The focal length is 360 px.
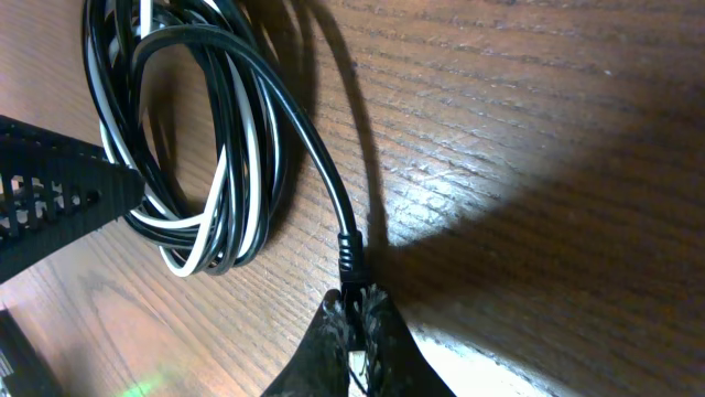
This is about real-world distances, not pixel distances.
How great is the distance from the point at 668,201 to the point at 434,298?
0.052 m

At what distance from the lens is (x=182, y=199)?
0.497ft

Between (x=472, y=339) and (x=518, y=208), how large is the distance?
3.6 centimetres

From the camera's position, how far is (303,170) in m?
0.110

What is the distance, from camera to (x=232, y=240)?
11.1 centimetres

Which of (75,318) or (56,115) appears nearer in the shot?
(56,115)

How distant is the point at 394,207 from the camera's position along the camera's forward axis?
95 mm

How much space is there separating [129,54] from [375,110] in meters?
0.097

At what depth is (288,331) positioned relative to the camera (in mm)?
129

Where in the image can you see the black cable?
(314,156)

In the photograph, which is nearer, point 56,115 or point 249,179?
point 249,179

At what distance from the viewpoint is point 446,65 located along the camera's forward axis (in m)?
0.080

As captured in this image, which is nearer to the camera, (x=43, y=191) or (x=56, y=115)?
(x=43, y=191)

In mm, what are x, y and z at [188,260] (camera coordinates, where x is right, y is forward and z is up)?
(-55, 122, -22)

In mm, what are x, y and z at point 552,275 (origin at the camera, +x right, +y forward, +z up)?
(43, 76, -17)

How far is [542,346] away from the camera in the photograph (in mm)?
80

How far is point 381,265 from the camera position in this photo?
0.329ft

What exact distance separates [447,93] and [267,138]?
2.09 inches
